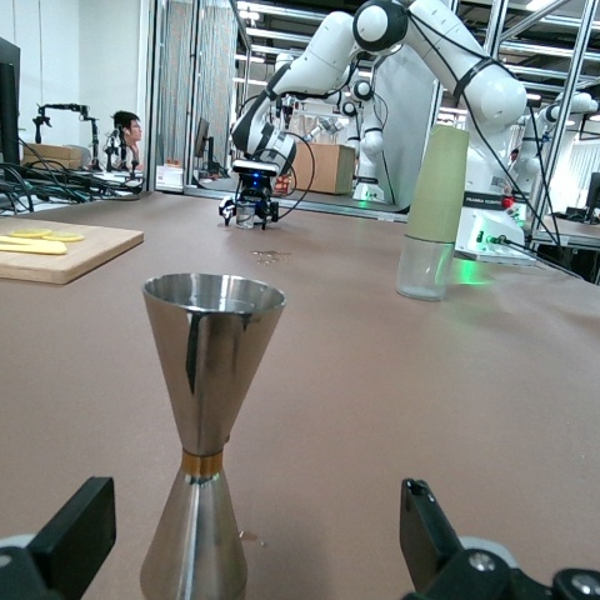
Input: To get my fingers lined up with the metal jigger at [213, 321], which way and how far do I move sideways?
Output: 1.2 cm to the left
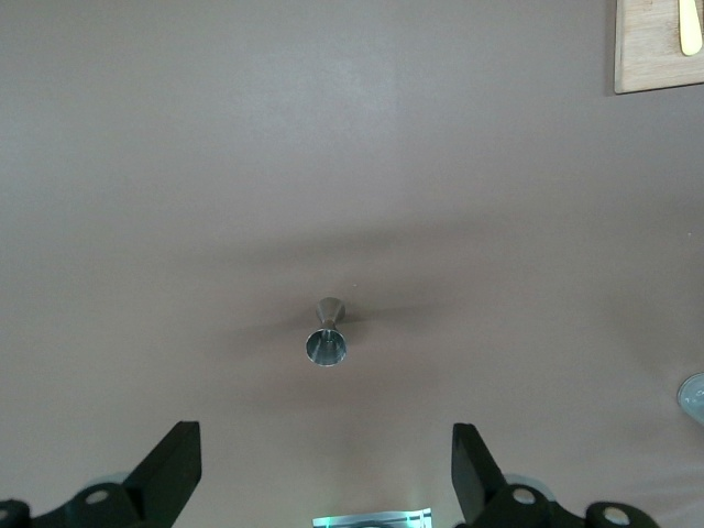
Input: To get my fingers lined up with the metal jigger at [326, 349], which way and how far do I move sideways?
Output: 2.7 cm to the left
